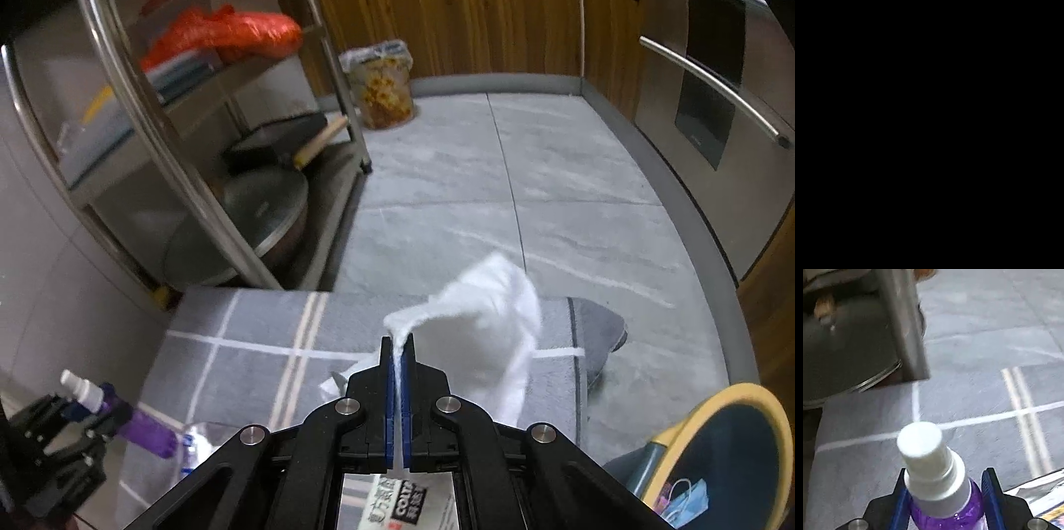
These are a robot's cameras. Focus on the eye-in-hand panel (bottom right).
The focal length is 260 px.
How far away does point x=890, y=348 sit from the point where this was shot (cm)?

Point x=890, y=348 sits about 39.6 centimetres away.

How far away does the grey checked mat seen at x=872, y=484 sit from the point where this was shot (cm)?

The grey checked mat seen at x=872, y=484 sits about 25.5 centimetres away.

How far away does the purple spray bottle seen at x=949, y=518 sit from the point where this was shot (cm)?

The purple spray bottle seen at x=949, y=518 sits about 9.1 centimetres away.

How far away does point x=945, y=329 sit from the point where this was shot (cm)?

Point x=945, y=329 sits about 81.8 centimetres away.

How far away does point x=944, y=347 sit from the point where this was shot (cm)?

Point x=944, y=347 sits about 75.9 centimetres away.

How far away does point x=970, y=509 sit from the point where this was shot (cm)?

Point x=970, y=509 sits about 9.4 centimetres away.

